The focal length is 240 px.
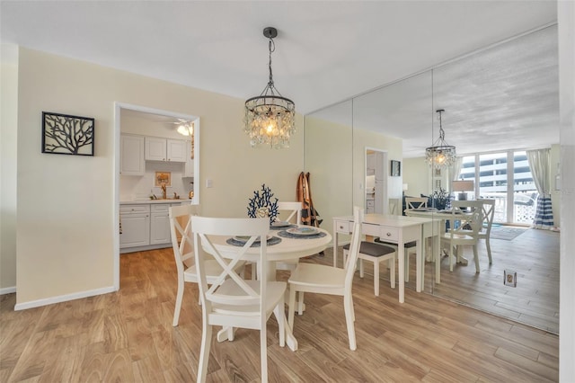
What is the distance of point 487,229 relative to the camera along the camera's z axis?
235 cm

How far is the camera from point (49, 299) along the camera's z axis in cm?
236

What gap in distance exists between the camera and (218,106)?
3.38 meters

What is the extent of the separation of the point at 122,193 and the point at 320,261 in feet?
13.0

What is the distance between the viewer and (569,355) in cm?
70

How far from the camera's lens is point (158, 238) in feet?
14.5

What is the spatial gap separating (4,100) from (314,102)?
3706 mm

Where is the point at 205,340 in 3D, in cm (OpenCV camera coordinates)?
(-46, 83, 135)

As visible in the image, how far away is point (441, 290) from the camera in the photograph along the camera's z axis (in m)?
2.54

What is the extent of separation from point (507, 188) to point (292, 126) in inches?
82.1

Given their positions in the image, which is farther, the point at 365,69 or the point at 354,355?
the point at 365,69

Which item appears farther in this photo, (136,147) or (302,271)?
(136,147)

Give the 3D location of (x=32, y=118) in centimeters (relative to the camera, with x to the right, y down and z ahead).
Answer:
(-243, -70, 230)

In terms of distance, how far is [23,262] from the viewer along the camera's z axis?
2.28 metres

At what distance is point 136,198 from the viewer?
4.80 m

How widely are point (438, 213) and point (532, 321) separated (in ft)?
3.67

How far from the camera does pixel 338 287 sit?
1702 millimetres

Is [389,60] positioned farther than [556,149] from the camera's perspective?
Yes

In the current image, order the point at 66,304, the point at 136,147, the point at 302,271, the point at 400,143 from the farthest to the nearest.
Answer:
1. the point at 136,147
2. the point at 400,143
3. the point at 66,304
4. the point at 302,271

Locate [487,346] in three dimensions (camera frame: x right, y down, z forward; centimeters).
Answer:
(142, 110, 172)

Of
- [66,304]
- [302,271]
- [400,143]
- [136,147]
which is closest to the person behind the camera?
[302,271]

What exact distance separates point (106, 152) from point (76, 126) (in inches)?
13.5

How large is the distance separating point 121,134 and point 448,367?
213 inches
